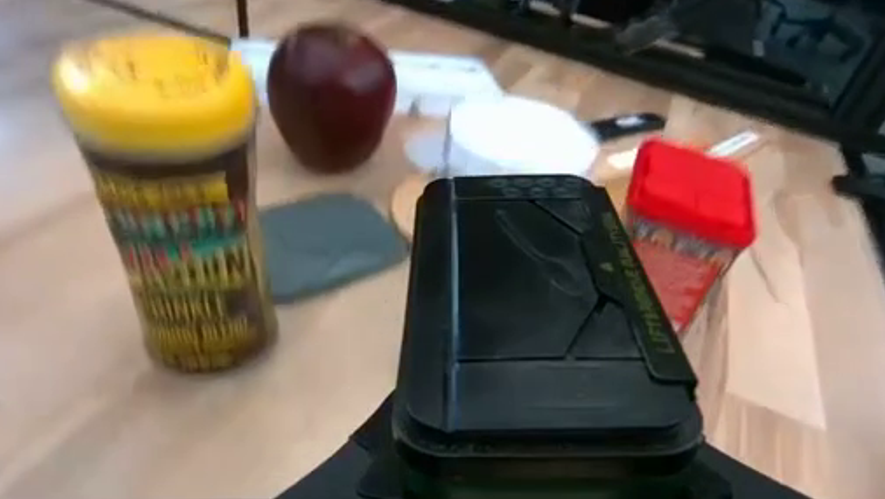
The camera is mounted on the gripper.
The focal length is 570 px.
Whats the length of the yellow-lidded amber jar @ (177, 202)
11.4 cm.
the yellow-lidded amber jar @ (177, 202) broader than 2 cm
Yes.
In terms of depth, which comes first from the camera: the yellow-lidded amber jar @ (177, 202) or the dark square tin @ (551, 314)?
The dark square tin.
